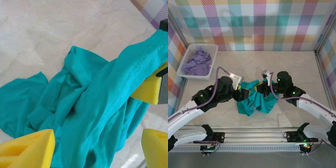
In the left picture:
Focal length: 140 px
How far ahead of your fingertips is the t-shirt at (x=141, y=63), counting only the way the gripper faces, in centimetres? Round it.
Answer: Something like 2 centimetres.
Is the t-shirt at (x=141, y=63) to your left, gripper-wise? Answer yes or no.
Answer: no
